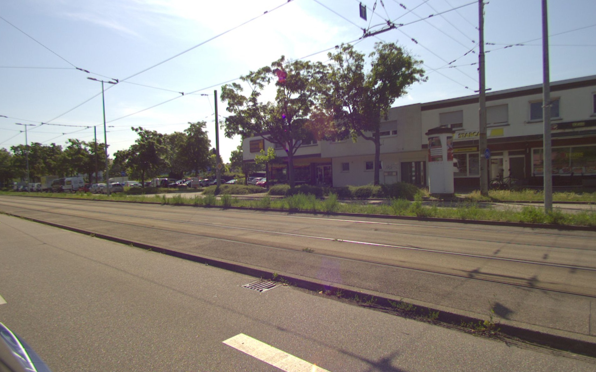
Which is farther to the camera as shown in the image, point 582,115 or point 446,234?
point 582,115

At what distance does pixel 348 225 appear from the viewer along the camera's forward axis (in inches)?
403

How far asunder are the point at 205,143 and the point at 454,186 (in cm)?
3563

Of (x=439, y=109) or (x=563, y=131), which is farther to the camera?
(x=439, y=109)

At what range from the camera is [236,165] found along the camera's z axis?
67.0m

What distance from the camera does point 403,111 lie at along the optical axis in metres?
28.4

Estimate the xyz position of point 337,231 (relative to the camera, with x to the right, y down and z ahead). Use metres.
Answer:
(1.07, 1.22, 9.27)

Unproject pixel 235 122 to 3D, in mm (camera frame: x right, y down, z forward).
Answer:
(-5114, -5057, 27107)

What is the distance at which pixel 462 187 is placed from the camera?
89.0 feet

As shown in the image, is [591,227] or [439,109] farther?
[439,109]

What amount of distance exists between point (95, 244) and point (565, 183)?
28.2 meters

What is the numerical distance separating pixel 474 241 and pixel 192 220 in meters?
9.48

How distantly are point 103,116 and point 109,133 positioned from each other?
9.18 feet

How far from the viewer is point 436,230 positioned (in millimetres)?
8832

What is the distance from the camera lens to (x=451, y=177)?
2015cm

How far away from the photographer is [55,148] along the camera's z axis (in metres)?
71.1

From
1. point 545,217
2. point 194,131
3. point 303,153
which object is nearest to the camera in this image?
point 545,217

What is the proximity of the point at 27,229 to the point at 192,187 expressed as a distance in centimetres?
3544

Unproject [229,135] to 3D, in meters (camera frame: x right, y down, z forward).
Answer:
(-5.56, -3.95, 26.86)

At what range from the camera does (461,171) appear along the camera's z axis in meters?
30.7

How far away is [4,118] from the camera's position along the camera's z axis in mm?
20265

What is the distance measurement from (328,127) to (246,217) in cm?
1850

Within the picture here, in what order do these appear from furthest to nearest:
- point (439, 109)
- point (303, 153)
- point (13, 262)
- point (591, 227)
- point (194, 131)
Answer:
point (194, 131)
point (303, 153)
point (439, 109)
point (591, 227)
point (13, 262)
